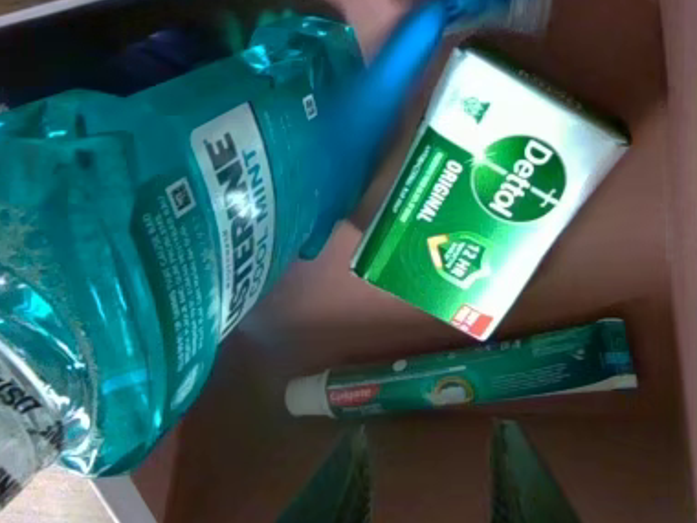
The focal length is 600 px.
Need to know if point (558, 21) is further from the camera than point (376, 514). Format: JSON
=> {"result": false}
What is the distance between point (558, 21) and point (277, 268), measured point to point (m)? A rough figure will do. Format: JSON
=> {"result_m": 0.11}
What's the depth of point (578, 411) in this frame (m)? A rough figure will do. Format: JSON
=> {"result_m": 0.23}
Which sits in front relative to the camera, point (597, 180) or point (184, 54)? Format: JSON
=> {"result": "point (597, 180)"}
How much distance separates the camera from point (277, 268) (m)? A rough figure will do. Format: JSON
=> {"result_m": 0.17}
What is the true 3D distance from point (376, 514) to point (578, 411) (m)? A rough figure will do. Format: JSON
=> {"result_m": 0.09}
